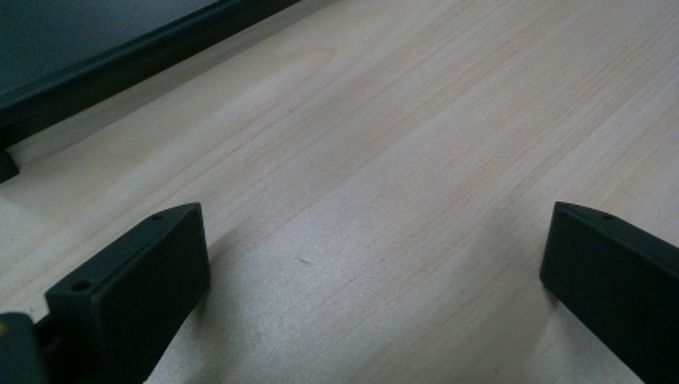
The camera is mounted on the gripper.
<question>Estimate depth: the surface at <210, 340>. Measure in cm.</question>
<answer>Roughly 9.2 cm from the viewpoint.</answer>
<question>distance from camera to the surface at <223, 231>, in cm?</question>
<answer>12.0 cm or so.</answer>
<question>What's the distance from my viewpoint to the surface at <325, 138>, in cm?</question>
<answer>It's about 13.6 cm away.</answer>
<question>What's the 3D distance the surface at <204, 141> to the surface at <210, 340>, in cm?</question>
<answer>It's about 7.5 cm.</answer>
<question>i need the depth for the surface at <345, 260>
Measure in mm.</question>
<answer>114 mm or so.</answer>
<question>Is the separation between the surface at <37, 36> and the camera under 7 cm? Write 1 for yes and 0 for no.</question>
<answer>0</answer>
